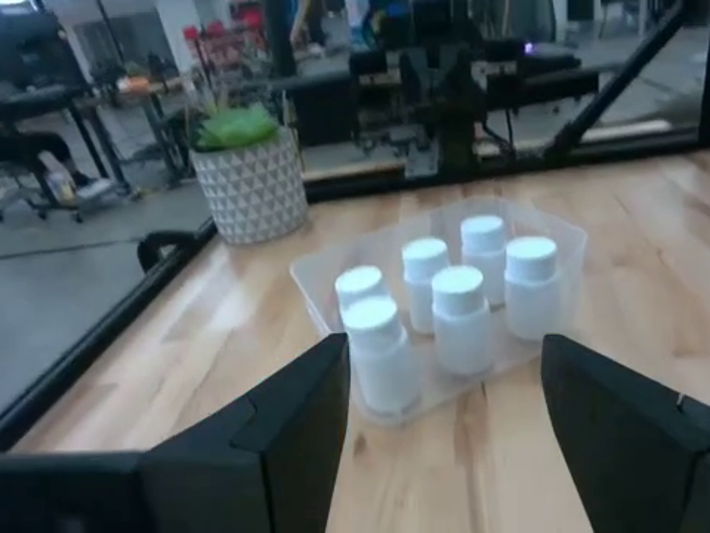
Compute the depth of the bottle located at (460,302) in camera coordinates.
about 33.3 centimetres
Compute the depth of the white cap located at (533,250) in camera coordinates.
about 35.6 centimetres
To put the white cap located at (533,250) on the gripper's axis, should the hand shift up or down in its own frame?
down
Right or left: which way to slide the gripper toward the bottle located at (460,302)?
right
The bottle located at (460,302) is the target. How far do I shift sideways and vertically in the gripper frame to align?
2.9 centimetres to the right; 7.8 centimetres down
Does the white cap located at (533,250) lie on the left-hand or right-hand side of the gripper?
right
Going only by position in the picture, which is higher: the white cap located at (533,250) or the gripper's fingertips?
the white cap located at (533,250)
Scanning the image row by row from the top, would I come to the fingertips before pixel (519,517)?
yes
